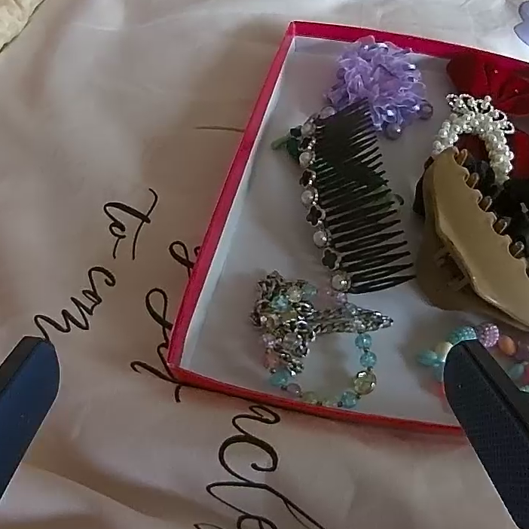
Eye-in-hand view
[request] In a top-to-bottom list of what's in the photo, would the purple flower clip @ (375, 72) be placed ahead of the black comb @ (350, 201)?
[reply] yes
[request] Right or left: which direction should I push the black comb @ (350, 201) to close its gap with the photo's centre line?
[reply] left
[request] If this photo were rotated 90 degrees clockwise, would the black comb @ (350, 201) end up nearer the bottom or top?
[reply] bottom
